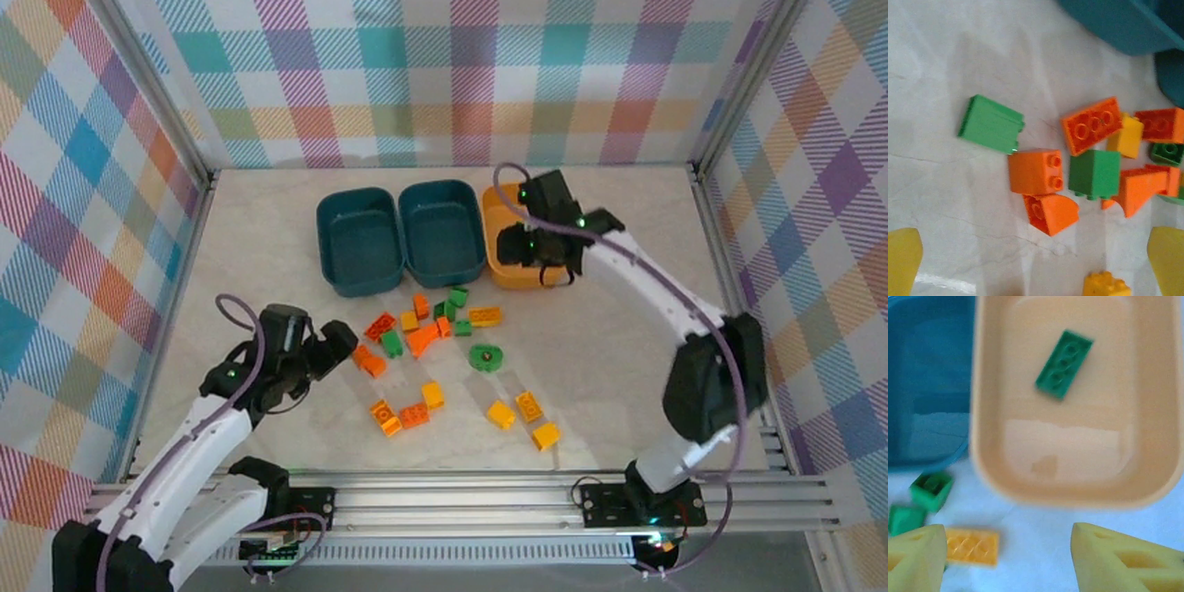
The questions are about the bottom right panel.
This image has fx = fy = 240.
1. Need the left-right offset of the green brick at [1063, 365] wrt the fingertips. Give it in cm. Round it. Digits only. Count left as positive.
-6
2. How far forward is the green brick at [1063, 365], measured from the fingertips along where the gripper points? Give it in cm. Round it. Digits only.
18
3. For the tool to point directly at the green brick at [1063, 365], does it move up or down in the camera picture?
up
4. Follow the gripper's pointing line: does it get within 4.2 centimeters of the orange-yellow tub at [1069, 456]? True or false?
false
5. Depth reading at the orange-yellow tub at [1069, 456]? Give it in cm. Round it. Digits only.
25
